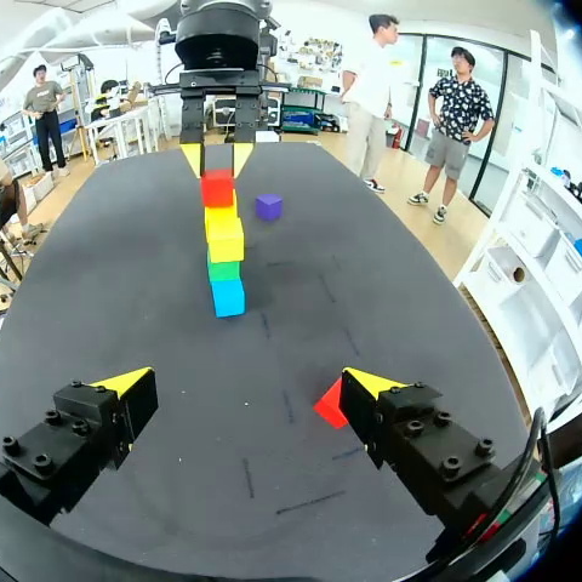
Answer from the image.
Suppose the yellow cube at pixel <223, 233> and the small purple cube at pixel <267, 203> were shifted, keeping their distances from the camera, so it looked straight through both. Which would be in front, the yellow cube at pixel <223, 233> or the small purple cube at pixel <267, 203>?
the yellow cube
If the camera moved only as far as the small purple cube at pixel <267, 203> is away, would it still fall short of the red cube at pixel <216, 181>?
no
